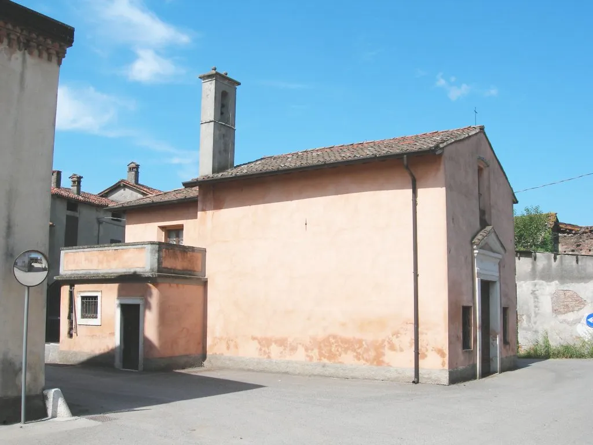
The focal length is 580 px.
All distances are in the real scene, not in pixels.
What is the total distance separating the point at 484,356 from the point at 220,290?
7.98m

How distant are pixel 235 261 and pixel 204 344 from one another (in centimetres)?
276

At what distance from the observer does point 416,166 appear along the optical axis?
14.6m

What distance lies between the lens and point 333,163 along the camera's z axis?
15305 mm

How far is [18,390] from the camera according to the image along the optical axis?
850 centimetres

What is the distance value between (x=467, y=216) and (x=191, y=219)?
8832 mm

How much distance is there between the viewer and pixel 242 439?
25.1ft

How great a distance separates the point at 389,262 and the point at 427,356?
2463 millimetres

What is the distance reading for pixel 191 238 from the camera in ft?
61.6

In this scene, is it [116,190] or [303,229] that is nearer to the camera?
[303,229]

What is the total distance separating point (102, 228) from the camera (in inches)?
1364

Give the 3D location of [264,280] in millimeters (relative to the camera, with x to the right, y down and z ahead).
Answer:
(-931, 1685, 16672)

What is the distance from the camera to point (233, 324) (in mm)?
17094

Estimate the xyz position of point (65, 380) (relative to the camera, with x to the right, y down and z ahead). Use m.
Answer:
(-5.57, 3.80, 13.86)

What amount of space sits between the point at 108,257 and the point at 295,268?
19.0ft

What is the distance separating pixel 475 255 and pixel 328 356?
4.87m

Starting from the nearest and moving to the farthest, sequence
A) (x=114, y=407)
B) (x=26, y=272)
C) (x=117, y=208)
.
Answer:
1. (x=26, y=272)
2. (x=114, y=407)
3. (x=117, y=208)

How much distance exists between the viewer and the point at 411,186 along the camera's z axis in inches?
574

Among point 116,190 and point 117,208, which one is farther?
point 116,190

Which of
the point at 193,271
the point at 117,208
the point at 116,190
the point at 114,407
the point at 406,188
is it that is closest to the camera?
the point at 114,407

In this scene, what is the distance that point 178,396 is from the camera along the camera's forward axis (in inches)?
450

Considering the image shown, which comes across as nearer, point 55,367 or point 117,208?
point 55,367

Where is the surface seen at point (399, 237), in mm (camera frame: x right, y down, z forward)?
(2604, 389, 14586)
